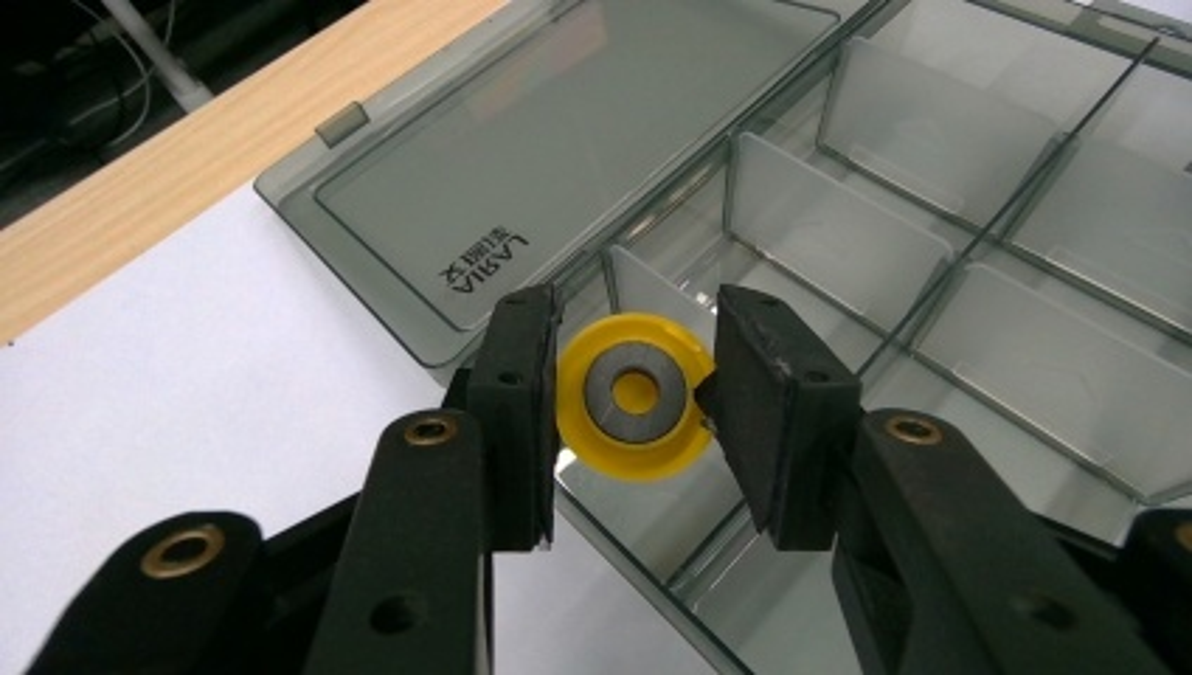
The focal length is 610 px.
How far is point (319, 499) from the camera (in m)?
0.17
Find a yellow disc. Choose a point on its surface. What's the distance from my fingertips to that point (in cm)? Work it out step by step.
Where the fingertips would meet: at (650, 348), depth ≈ 11.2 cm
Yellow disc: at (650, 459), depth ≈ 9.3 cm
Ahead = object depth - fingertip depth = 9.3 - 11.2 = -1.9 cm
Right of the fingertips ≈ -0.2 cm
Down from the fingertips ≈ 1.7 cm
Total distance = √(ahead² + right² + down²) = √((-1.9)² + (-0.2)² + 1.7²) = 2.6 cm
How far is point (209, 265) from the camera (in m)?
0.22
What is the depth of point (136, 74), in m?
1.40
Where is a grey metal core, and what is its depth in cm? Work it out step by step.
Position in the image: (633, 358)
Opposite edges: (586, 393), (687, 393)
Apparent size = 687 - 586 = 101 px
Actual size ≈ 1.6 cm
Depth = focal length · actual size / apparent size = 610 · 1.6 / 101 = 9.7 cm
